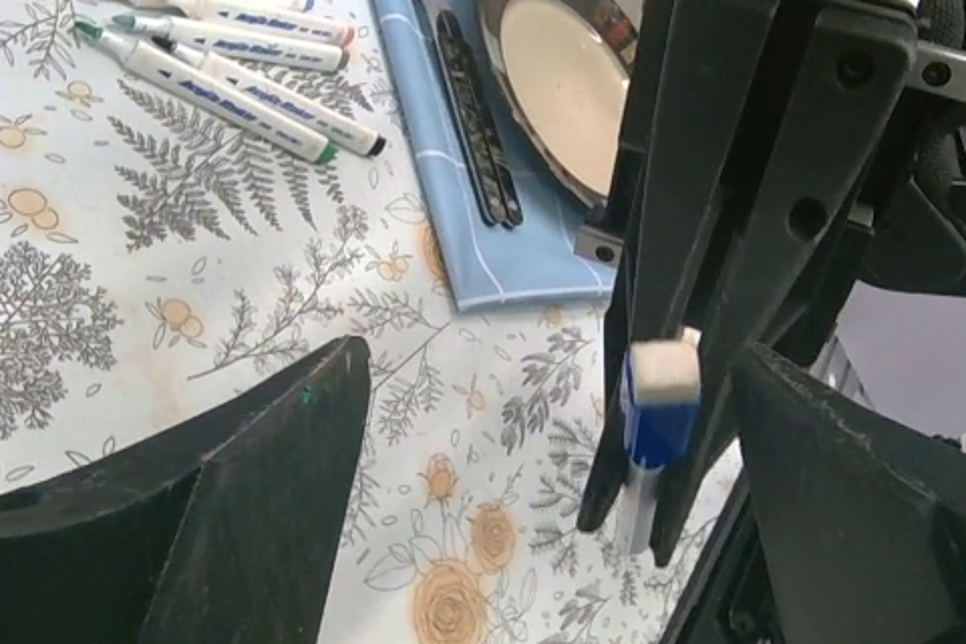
Q1. Is the white pen @ (x=139, y=55) left or right of the robot hand? Tell me briefly.
A1. Pretty sure it's left.

Q2. How far ahead, along the approach direction, is the white pen @ (x=139, y=55) from the gripper fingers? Tell me briefly.
A2. Approx. 175 millimeters.

